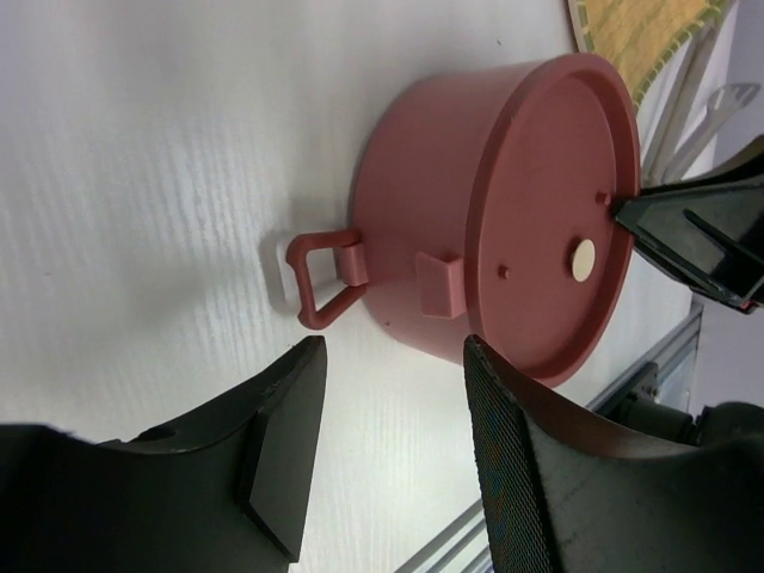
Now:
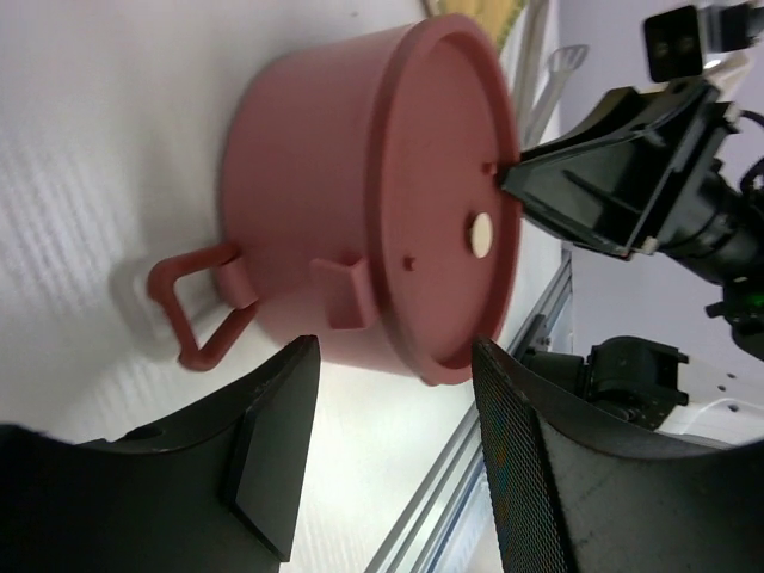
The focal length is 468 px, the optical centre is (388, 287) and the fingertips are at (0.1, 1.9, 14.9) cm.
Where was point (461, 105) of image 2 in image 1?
[581, 134]
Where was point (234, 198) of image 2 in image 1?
[363, 193]
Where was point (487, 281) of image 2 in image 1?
[584, 305]
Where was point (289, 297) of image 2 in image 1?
[394, 283]
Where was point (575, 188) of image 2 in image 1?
[696, 230]
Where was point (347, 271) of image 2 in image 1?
[443, 266]
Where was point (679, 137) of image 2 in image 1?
out of view
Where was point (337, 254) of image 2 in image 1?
[439, 252]
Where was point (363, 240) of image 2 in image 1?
[463, 243]
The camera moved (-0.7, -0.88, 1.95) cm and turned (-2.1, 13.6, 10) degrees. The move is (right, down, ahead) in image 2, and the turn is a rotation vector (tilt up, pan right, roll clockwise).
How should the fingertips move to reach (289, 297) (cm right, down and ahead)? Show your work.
In image 1: (394, 283)
Lens distortion: small
With the camera's turn undone = (394, 283) rotated by (2.1, -13.6, -10) degrees = (279, 274)
Shift in y = 274 - 297 = -23 px
Pixels from centre = 274 - 287 = -13 px
Depth = (focal length × move down - pixels from centre × move ahead) / shift = (468 × (-0.88) - (-13) × 1.95) / (-23) = (-411.84 - (-25.35)) / (-23) = -386.49 / (-23) = 16.8 cm
Right of the camera = (x - centre x) × depth / focal length = (289 - 388) × 16.8 / 468 = -3.6 cm
Down from the camera = (y - centre y) × depth / focal length = (297 - 287) × 16.8 / 468 = 0.4 cm
From the fingertips = (right, down, depth) - fingertips = (-3.6, 0.4, 16.8) - (0.1, 1.9, 14.9) = (-3.7, -1.5, 1.9) cm
Between the fingers? no
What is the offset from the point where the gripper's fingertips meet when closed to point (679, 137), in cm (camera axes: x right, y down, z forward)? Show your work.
In image 1: out of view, so can't triangulate
Depth ≈ 24.6 cm
Right of the camera ≈ 15.5 cm
Down from the camera ≈ -8.0 cm
From the fingertips = (right, down, depth) - fingertips = (15.5, -8.0, 24.6) - (0.1, 1.9, 14.9) = (15.4, -9.9, 9.7) cm
Between the fingers? no
